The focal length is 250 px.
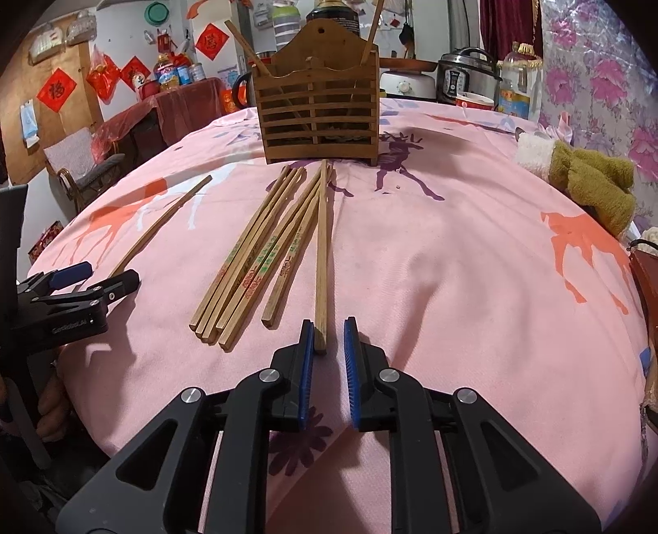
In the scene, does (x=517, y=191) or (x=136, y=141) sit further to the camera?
(x=136, y=141)

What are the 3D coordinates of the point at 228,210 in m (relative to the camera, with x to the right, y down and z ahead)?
(-0.100, -0.052, 0.232)

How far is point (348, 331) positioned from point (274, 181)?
0.689 feet

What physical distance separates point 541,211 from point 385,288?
0.646 feet

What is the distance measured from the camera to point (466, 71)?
59.7 centimetres

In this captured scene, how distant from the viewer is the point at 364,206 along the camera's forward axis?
20.9 centimetres

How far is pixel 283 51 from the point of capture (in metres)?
0.246

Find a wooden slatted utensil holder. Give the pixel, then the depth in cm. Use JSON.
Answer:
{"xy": [317, 119], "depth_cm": 25.7}

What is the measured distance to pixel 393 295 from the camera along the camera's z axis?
0.449 ft

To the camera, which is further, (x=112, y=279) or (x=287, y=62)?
(x=287, y=62)

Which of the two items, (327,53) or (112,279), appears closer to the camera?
(112,279)

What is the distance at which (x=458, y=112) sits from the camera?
49.7 centimetres

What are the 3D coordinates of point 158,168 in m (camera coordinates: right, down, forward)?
(-0.341, -0.190, 0.397)

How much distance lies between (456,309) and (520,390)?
0.197ft

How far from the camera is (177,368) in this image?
4.46 inches

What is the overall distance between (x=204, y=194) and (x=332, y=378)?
0.837ft

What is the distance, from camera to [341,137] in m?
0.274

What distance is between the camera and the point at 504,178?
0.753 ft

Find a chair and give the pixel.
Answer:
[82, 169]
